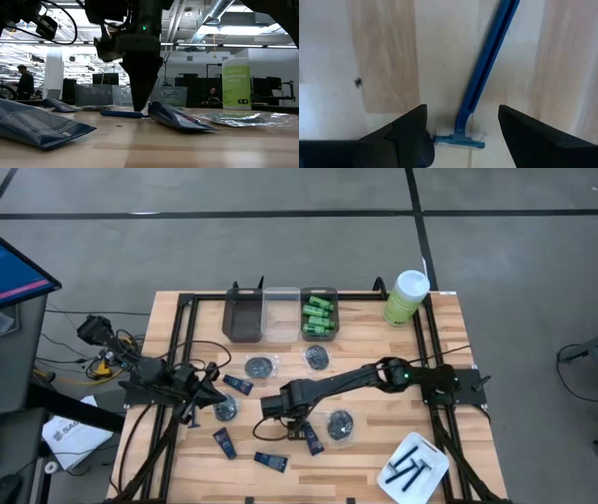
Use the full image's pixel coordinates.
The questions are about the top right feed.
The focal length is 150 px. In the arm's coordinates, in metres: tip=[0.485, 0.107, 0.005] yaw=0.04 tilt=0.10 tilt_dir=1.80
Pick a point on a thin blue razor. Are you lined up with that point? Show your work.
Thin blue razor: at (486, 70)
Spot straight below the gripper: (462, 104)
Offset right in the picture ~ 0.017 m
Offset up in the picture ~ 0.027 m
Picture right, in the arm's axes = (cos(yaw), sin(yaw)) = (cos(0.04), sin(0.04)) = (0.999, 0.040)
Picture up, in the arm's axes = (-sin(yaw), cos(yaw)) = (-0.040, 0.999)
Move = offset right * picture right + offset up * picture up = 0.017 * (0.999, 0.040) + 0.027 * (-0.040, 0.999) = (0.016, 0.028) m
Target = tip + move = (0.485, 0.107) + (0.016, 0.028) = (0.501, 0.135) m
Distance to move = sqrt(0.016**2 + 0.028**2) = 0.032 m
Lined up (within 0.02 m)? 0.032 >= 0.02, so no
